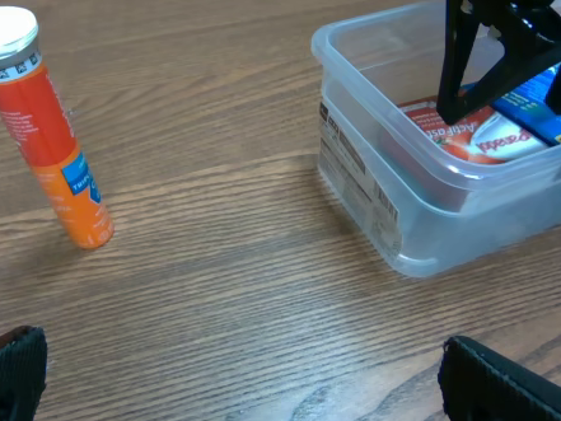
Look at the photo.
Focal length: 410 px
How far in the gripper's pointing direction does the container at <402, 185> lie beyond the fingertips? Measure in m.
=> About 0.111 m
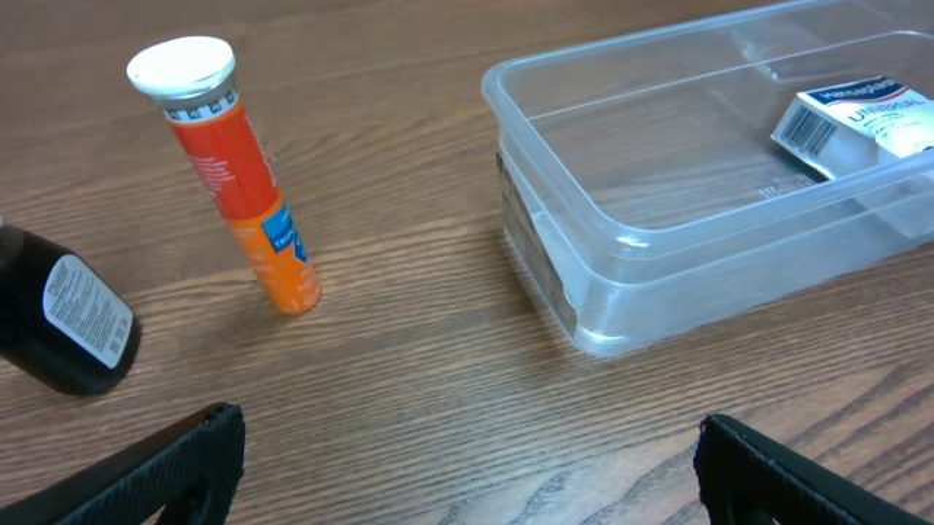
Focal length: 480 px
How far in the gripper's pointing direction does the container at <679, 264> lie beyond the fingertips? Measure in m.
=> About 0.101 m
